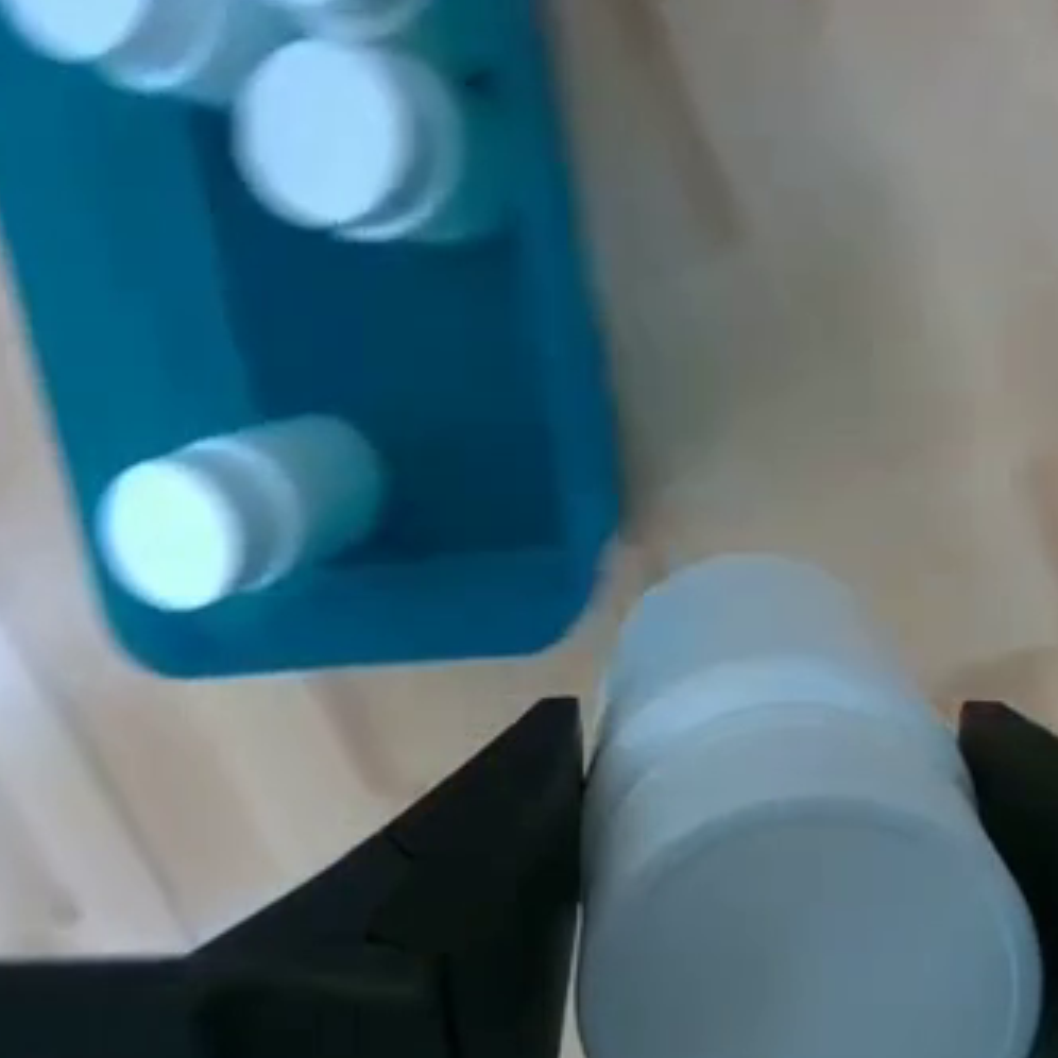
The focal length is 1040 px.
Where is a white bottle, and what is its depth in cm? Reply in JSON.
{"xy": [256, 505], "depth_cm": 24.0}
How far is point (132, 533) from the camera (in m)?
0.24
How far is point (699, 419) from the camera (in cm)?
28.3
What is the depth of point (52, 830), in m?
0.36
